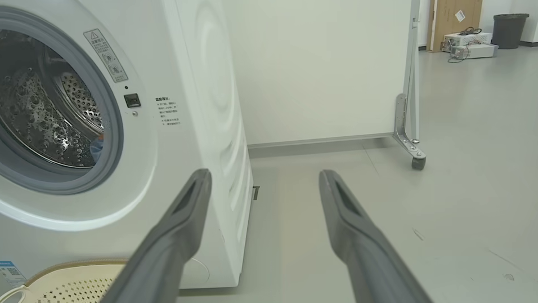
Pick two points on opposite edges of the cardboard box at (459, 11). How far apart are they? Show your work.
True size: about 45.2 cm
Opposite edges: (430, 9), (480, 13)
Size in pixels = sqrt((480 - 430)^2 + (13 - 9)^2) = 50 px
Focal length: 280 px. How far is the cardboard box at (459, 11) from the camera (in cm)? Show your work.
Distance = focal length * true size / size in pixels = 280 * 45.2 / 50 = 253.1 cm
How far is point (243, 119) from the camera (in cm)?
102.0
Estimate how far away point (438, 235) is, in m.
0.656
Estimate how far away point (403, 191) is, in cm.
82.0
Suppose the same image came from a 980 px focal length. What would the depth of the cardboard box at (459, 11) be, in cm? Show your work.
Distance = focal length * true size / size in pixels = 980 * 45.2 / 50 = 885.9 cm
